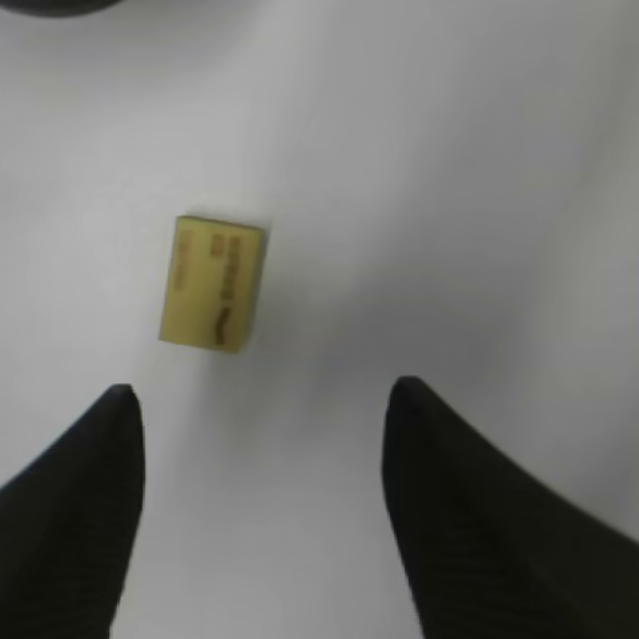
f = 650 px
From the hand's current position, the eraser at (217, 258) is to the left.
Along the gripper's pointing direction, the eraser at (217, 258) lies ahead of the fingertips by 4.4 centimeters.
